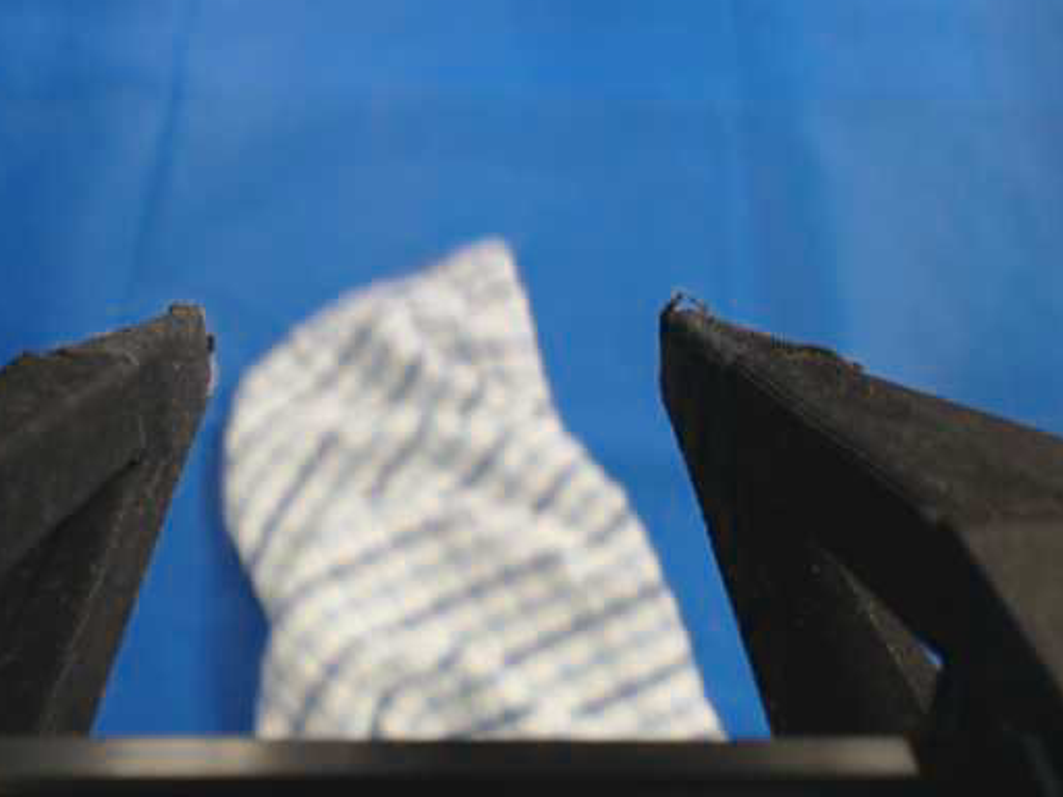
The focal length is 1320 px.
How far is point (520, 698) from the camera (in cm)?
45.0
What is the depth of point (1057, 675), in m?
0.087
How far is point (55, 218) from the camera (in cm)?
59.7
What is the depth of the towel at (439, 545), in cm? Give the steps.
Real size ≈ 13.7 cm
Endpoints: (265, 607), (616, 484)
Size in the image = √((616 − 265)² + (607 − 484)²) = 372 px
Depth = focal length × real size / size in the image = 1320 × 13.7 / 372 = 48.6 cm
